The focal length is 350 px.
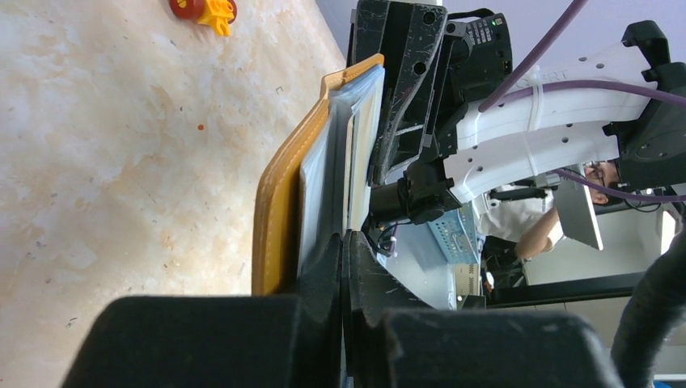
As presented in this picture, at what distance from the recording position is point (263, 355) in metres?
0.031

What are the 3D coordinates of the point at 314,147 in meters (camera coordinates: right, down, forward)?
(-0.011, -0.015, 0.111)

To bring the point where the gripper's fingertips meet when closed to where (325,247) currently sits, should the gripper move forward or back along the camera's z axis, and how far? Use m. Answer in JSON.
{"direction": "back", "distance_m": 0.026}

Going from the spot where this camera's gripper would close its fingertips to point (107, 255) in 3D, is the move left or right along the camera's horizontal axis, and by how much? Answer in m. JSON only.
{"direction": "left", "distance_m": 0.147}

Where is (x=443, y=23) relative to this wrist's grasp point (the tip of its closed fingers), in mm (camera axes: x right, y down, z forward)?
(60, -128, 71)

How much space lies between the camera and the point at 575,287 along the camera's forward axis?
3.979 meters

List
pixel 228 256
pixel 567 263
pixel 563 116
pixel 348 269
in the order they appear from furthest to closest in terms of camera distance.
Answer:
1. pixel 567 263
2. pixel 563 116
3. pixel 228 256
4. pixel 348 269

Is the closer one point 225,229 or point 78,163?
point 78,163

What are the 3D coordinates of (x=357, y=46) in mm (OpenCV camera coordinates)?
(6, -97, 230)

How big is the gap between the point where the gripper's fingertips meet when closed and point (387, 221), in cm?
41.7

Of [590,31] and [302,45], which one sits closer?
[302,45]

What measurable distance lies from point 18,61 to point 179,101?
10.5cm

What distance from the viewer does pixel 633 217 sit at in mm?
4452

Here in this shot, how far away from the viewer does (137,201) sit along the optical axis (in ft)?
0.772

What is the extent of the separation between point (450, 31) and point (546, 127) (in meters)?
0.226

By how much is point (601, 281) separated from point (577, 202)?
12.169ft

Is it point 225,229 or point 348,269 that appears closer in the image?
point 348,269

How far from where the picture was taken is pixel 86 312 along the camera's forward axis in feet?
0.637

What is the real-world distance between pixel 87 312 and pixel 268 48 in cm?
34.6

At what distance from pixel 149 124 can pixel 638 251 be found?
5415 mm

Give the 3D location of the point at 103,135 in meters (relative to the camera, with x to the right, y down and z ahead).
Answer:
(-0.160, -0.038, 0.226)

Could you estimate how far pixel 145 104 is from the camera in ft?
0.846

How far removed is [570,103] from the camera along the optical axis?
1.126 feet

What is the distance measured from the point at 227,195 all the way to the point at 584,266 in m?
5.213

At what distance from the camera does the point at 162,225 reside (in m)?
0.248

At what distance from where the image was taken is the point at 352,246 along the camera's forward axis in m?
0.123

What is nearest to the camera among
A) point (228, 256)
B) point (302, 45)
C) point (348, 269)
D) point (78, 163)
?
point (348, 269)
